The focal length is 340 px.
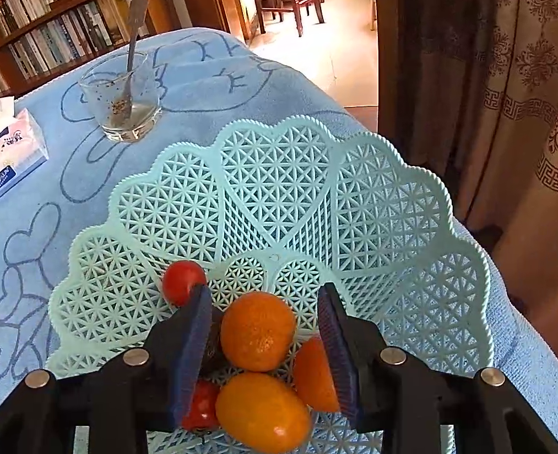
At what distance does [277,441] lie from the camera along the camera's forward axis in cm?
12.2

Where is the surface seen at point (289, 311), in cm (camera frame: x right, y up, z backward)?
(0.5, -3.9, -15.2)

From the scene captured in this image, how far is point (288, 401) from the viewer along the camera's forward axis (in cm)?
13.0

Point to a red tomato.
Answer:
(183, 282)

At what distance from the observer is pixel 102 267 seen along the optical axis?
0.184 m

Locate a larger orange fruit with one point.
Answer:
[263, 412]

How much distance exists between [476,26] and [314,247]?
86.5 centimetres

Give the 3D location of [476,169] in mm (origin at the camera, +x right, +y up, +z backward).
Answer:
(537, 148, -795)

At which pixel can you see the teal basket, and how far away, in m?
(381, 199), 0.170 m

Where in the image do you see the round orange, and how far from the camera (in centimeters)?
[259, 331], 14.3 centimeters

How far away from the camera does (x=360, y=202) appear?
0.179 m

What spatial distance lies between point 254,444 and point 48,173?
13.13 inches

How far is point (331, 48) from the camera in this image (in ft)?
6.827

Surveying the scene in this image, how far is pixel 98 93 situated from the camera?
263mm

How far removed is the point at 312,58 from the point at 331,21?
2.568 feet

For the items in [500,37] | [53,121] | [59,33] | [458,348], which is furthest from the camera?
[59,33]

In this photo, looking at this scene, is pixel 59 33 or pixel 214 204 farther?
pixel 59 33

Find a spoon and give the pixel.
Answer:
[130, 65]

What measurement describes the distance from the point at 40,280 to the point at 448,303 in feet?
0.919

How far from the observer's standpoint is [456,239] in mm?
132

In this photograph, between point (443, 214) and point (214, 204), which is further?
point (214, 204)

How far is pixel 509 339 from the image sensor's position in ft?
0.437
